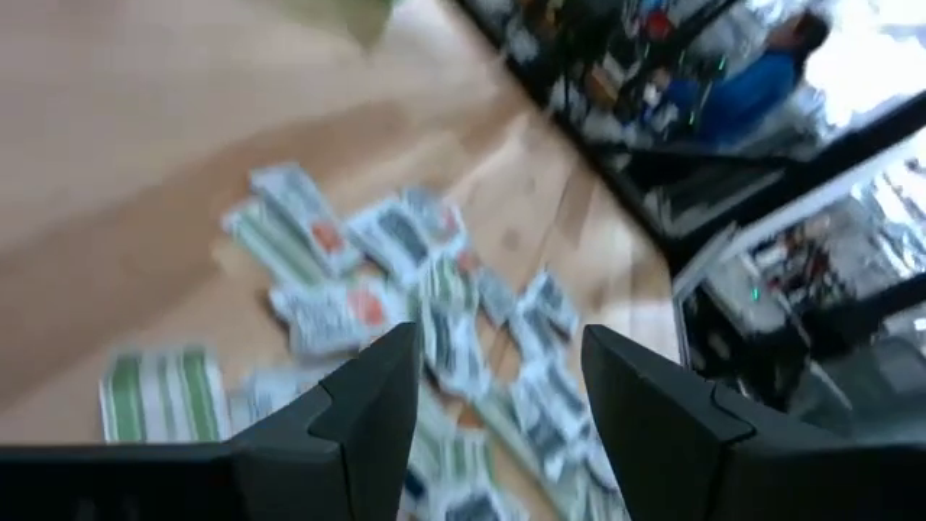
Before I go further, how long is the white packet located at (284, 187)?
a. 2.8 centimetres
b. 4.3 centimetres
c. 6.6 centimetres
c
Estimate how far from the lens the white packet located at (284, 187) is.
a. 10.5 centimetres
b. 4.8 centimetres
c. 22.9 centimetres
c
